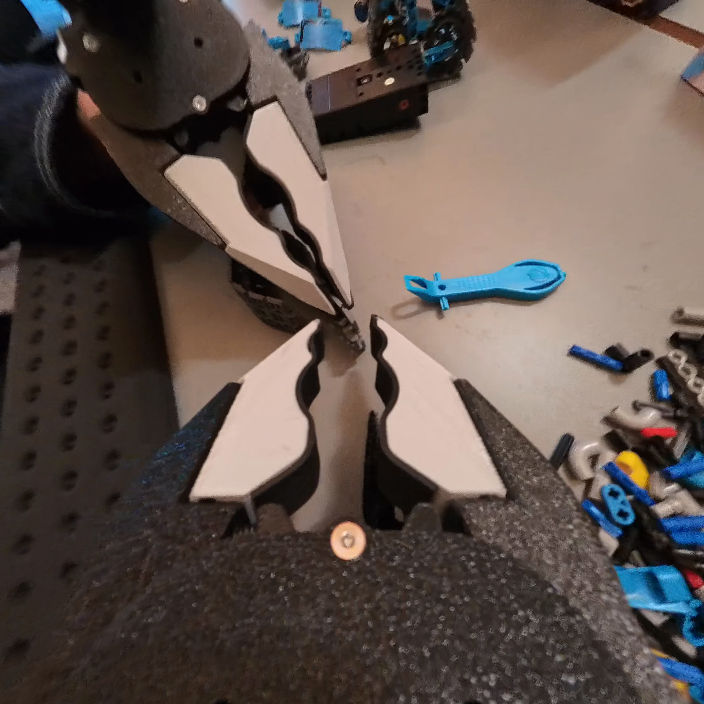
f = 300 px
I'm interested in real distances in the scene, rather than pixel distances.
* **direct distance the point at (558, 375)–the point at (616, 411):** 1.1 inches
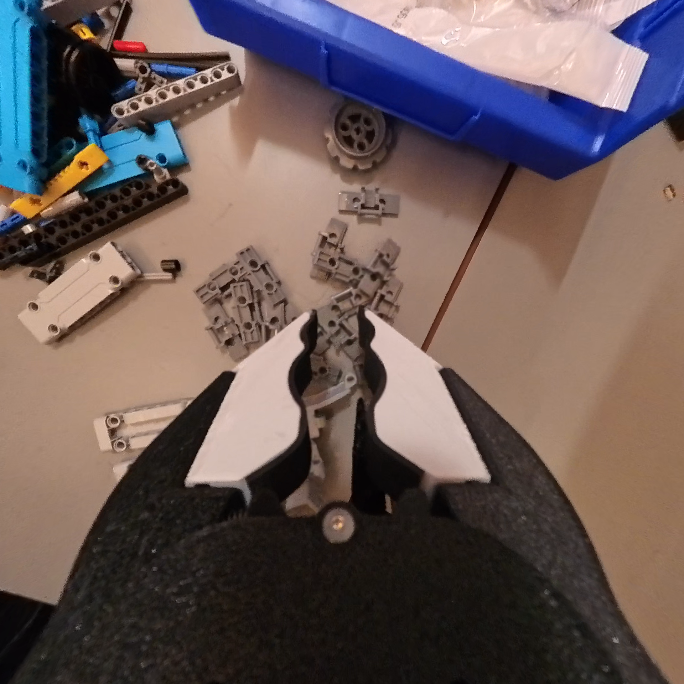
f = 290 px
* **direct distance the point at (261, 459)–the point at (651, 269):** 11.2 inches
